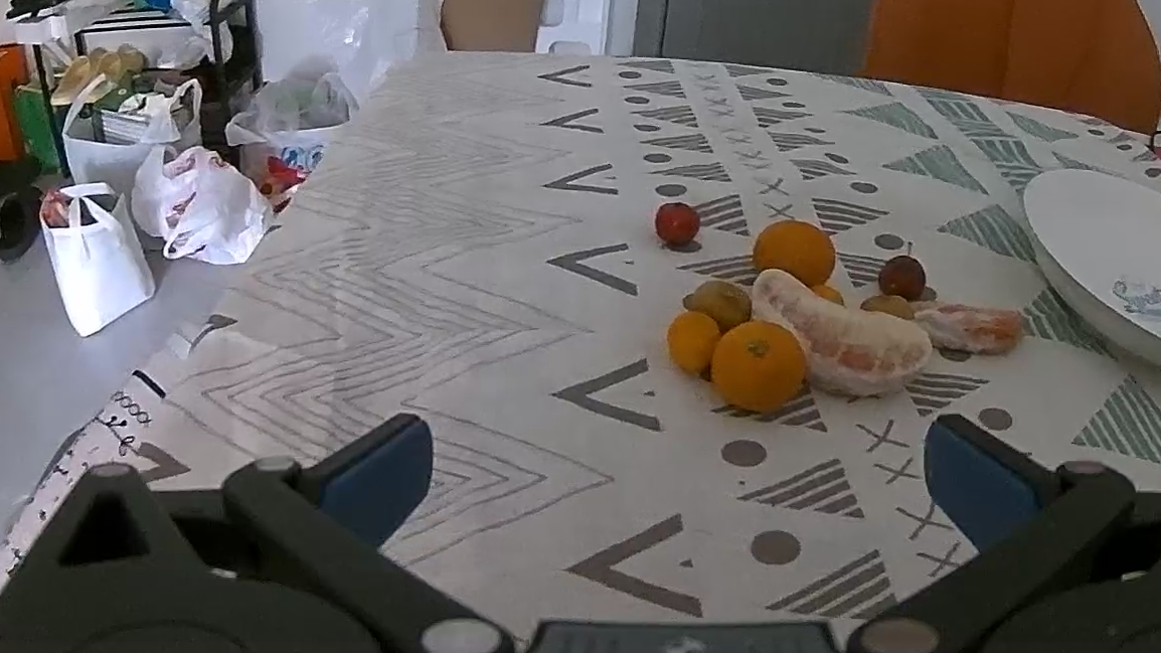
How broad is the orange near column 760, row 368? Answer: Close to 1.5 in.
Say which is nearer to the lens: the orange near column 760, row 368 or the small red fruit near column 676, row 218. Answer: The orange, by the look of it.
